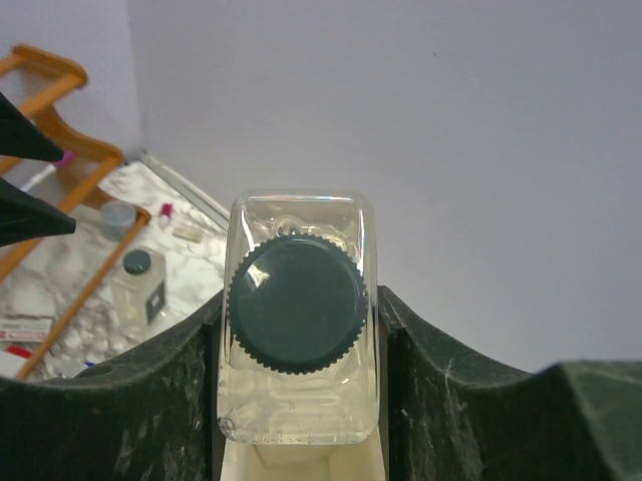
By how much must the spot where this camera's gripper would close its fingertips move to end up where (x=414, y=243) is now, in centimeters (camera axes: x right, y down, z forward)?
(15.1, -1.7, 47.3)

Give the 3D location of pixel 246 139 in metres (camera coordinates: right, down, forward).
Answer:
(-0.142, -0.189, 0.728)

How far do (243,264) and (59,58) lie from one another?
65.0 cm

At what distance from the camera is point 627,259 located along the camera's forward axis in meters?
0.451

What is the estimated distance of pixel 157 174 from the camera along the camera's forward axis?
0.904 meters

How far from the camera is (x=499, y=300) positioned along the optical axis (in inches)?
22.96

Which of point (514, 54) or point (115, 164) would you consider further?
point (115, 164)

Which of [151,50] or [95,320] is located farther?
[151,50]

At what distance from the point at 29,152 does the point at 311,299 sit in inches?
15.57

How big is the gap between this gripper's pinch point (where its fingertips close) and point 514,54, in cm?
39.8

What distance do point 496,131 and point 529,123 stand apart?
3.7 cm

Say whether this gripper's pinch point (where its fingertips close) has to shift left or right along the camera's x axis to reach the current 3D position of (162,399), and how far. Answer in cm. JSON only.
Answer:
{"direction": "left", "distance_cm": 2.1}

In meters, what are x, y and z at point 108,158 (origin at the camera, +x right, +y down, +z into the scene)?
(-0.368, -0.144, 0.673)

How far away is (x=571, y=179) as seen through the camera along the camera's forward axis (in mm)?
441

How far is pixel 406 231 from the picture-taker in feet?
2.037

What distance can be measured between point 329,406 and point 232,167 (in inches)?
29.04

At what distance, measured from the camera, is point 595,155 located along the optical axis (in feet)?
1.363

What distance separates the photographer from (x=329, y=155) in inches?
24.94

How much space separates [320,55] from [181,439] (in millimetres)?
560

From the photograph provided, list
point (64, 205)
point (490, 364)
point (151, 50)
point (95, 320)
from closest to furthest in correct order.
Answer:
point (490, 364), point (64, 205), point (95, 320), point (151, 50)

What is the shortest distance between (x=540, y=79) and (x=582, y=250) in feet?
0.693

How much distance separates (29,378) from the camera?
56.7 cm

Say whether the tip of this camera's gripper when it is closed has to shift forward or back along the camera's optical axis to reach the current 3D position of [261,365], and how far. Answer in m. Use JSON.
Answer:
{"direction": "back", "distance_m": 0.042}

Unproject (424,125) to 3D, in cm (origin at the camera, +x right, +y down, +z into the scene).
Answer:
(13.2, -15.2, 51.2)

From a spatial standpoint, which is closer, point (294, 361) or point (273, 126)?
point (294, 361)

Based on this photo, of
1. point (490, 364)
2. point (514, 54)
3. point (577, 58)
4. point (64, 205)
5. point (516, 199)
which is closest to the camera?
point (490, 364)

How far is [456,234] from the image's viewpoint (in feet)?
1.869
